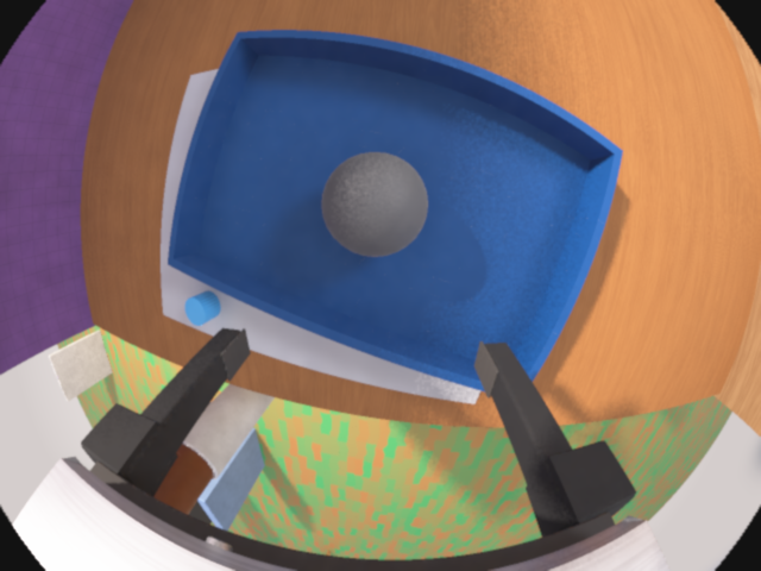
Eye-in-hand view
Break down the path from the hand to the ball into its three gripper-frame parts.
Answer: Right: 0.006 metres, up: 0.062 metres, forward: 0.034 metres.
Find the gripper displacement, left-right and up-down in the camera view, that aligns it with the tray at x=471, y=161.
Answer: Right: 0.073 metres, up: 0.093 metres.
The gripper needs to line up with the cap; what side-to-side move does that take?
Answer: Left: 0.151 metres.
Is the surface at x=347, y=16 to the gripper's left or to its right?
Answer: Left.
Alignment to the surface at x=196, y=188, two components please: lateral and vertical.
Answer: Left: 0.149 metres, up: 0.082 metres.
